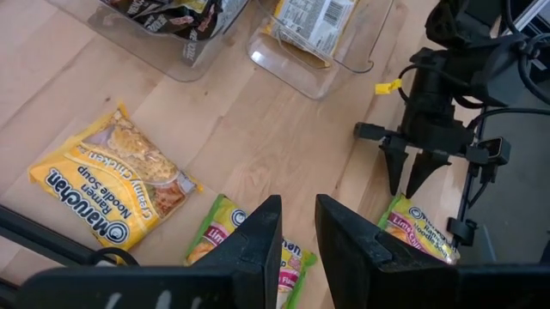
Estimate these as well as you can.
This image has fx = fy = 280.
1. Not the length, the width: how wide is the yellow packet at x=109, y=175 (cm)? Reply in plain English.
Something like 12.9 centimetres.
